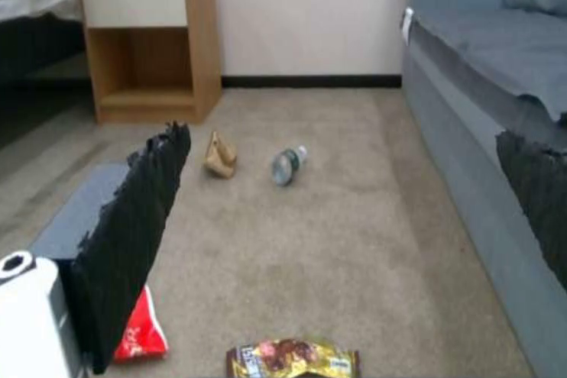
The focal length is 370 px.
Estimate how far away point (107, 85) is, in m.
1.443
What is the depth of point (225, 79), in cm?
174.5
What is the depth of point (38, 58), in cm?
123.9
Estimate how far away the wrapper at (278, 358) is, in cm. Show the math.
Real size ~ 20.7 cm
Endpoints: (226, 358), (358, 359)
Size in pixels = sqrt((358 - 226)**2 + (359 - 358)**2) = 132 px
Distance = focal length * real size / size in pixels = 370 * 20.7 / 132 = 58.0 cm
